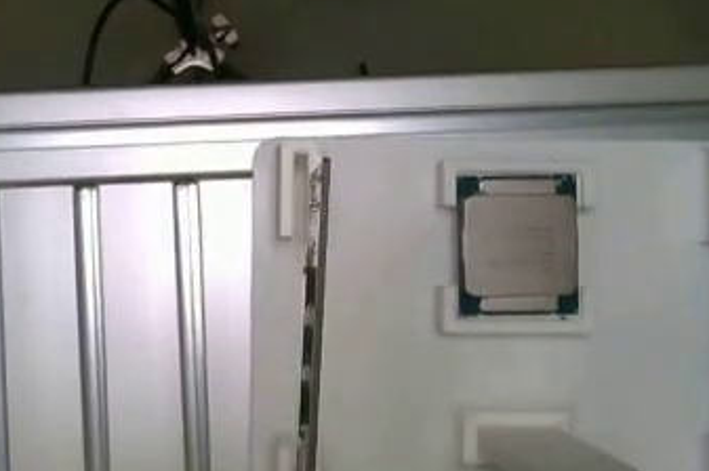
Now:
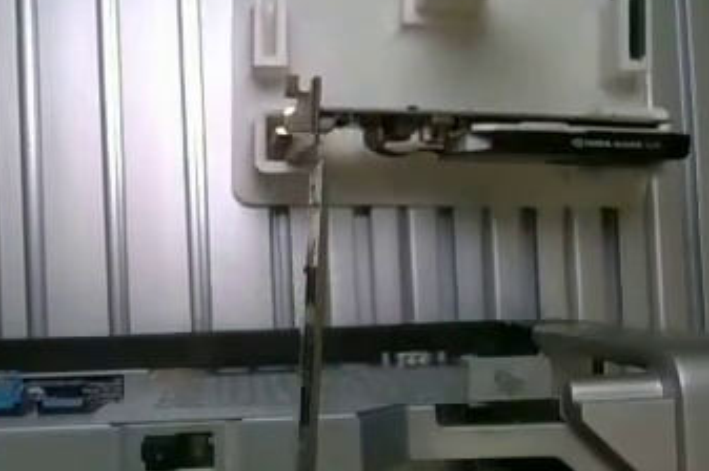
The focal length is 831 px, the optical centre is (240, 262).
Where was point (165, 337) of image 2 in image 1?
out of view
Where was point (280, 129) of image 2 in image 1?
out of view
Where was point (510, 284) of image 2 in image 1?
out of view
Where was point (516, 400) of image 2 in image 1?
out of view
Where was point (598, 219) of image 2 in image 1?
out of view
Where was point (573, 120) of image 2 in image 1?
out of view
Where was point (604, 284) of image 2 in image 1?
out of view
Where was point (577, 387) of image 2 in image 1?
out of view
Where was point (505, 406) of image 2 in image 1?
out of view
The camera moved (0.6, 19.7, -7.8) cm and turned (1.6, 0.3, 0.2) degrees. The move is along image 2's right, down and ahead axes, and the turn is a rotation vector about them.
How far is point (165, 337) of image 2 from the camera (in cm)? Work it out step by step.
Same point in image 1: out of view, so can't triangulate
Estimated depth ≈ 38.2 cm
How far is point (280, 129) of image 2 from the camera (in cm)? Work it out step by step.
Same point in image 1: out of view, so can't triangulate
Estimated depth ≈ 34.7 cm
